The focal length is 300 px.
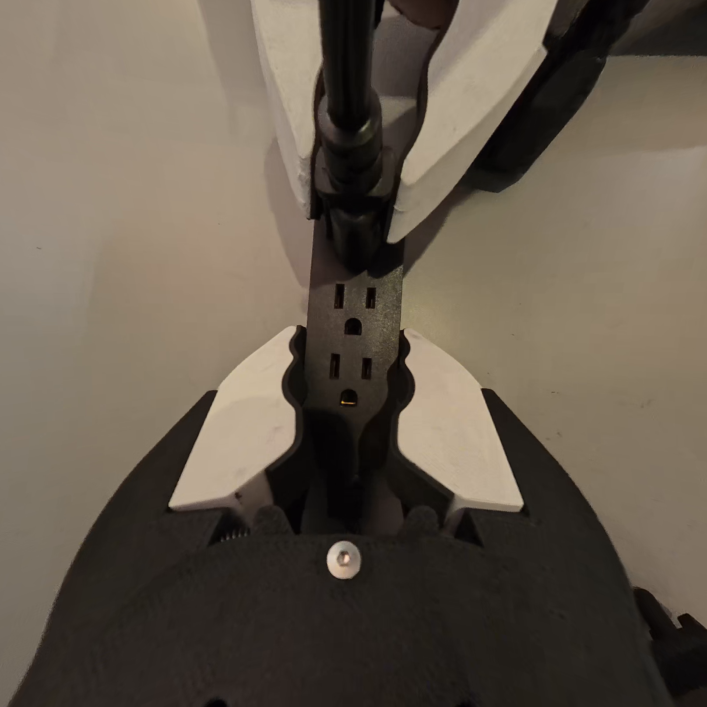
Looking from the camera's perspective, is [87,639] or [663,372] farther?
[663,372]

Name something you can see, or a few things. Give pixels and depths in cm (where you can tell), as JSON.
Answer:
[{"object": "black power strip", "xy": [354, 317], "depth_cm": 12.0}, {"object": "thick black cord", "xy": [346, 57]}, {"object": "black plug", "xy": [354, 225], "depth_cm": 9.2}]

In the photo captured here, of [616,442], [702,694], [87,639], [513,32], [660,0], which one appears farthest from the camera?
[660,0]

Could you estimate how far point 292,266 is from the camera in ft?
0.49

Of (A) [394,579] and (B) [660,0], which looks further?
(B) [660,0]

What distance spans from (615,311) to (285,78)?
0.17 m

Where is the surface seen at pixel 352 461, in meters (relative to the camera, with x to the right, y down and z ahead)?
(0.000, 0.044, 0.121)

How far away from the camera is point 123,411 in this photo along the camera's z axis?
0.14 m

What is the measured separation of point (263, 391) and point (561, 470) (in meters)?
0.08

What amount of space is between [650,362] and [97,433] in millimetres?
268

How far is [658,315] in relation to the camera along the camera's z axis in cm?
14.6

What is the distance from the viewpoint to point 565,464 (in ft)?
0.45

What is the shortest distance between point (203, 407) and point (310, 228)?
10.7 centimetres

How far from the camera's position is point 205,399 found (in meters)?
0.09

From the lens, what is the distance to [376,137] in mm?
69

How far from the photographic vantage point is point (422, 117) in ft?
0.26

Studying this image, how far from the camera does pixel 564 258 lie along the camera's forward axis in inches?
5.91

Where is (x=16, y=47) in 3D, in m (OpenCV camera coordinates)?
(-0.189, -0.172, 0.167)
